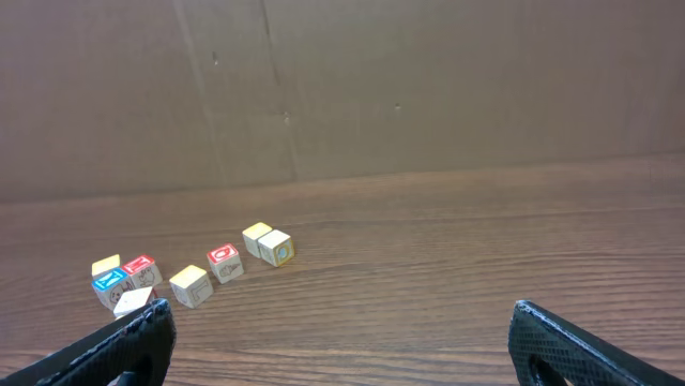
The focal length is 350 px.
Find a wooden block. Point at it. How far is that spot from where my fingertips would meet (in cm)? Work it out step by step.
Where the fingertips would meet: at (338, 319), depth ≈ 9.5 cm
Wooden block: at (191, 284), depth ≈ 36.7 cm
Forward = object depth − fingertip depth = 36.7 − 9.5 = 27.2 cm
Right of the fingertips ≈ -15.7 cm
Down from the fingertips ≈ 6.4 cm
Total distance = √(forward² + right² + down²) = √(27.2² + (-15.7)² + 6.4²) = 32.1 cm
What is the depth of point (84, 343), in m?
0.067
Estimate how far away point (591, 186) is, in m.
0.489
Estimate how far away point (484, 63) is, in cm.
52.5
